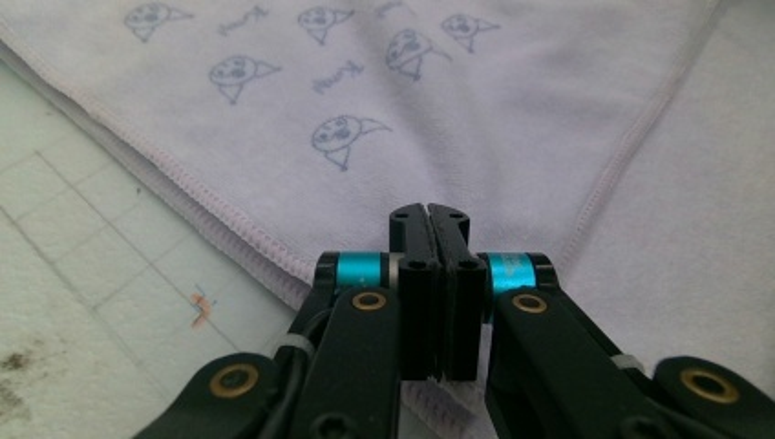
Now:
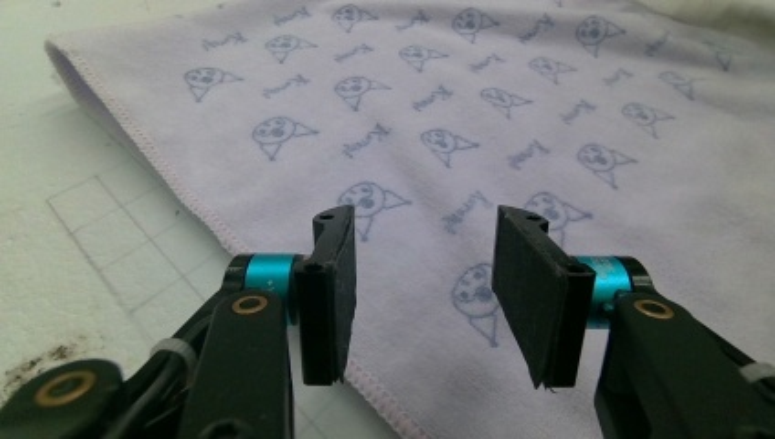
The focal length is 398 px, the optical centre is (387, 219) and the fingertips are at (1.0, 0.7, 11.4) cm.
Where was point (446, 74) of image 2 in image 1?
out of view
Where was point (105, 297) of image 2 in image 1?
[61, 293]
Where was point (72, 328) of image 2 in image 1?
[25, 332]
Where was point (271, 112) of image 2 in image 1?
[228, 51]
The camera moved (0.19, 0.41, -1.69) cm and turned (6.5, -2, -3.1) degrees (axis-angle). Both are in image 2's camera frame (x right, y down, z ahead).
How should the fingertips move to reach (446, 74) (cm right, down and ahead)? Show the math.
Match in image 1: out of view, so can't triangulate
Depth by eye: about 23.6 cm
Right of the camera = (x - centre x) * depth / focal length = (446 - 387) * 23.6 / 398 = 3.5 cm
Down from the camera = (y - centre y) * depth / focal length = (74 - 219) * 23.6 / 398 = -8.6 cm
From the fingertips = (right, down, depth) - fingertips = (3.5, -8.6, 23.6) - (1.0, 0.7, 11.4) = (2.5, -9.3, 12.2) cm
Would closing now pinch that exact spot? no
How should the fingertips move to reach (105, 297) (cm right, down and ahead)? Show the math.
Match in image 1: (61, 293)
Lens distortion: small
Without the rotation = (61, 293) rotated by (-6.5, 2, 3.1) degrees = (71, 321)
Disparity in x = 71 - 105 = -34 px
Pixels from centre = 71 - 387 = -316 px
Depth = (focal length * move right - pixels from centre * move ahead) / disparity = (398 * 0.19 - (-316) * (-1.69)) / (-34) = (75.62 - 534.04) / (-34) = -458.42 / (-34) = 13.5 cm
Right of the camera = (x - centre x) * depth / focal length = (105 - 387) * 13.5 / 398 = -9.6 cm
Down from the camera = (y - centre y) * depth / focal length = (297 - 219) * 13.5 / 398 = 2.6 cm
From the fingertips = (right, down, depth) - fingertips = (-9.6, 2.6, 13.5) - (1.0, 0.7, 11.4) = (-10.6, 1.9, 2.1) cm
Would closing now pinch that exact spot? no
